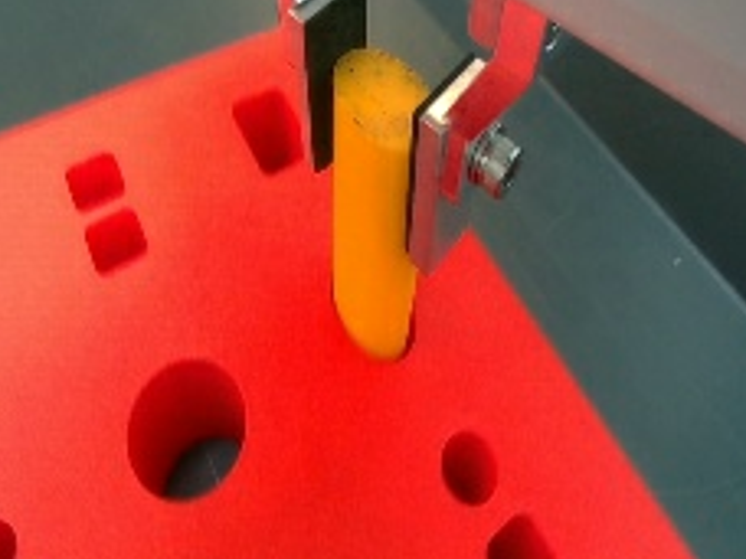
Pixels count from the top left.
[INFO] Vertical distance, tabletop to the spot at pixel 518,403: 49 mm
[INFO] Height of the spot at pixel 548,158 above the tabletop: 0 mm
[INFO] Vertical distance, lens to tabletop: 201 mm
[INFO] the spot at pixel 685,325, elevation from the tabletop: 0 mm
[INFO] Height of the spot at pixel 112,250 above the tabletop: 39 mm
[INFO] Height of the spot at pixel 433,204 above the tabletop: 112 mm
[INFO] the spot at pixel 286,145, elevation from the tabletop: 29 mm
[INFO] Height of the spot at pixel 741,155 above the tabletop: 42 mm
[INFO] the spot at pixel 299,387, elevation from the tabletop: 50 mm
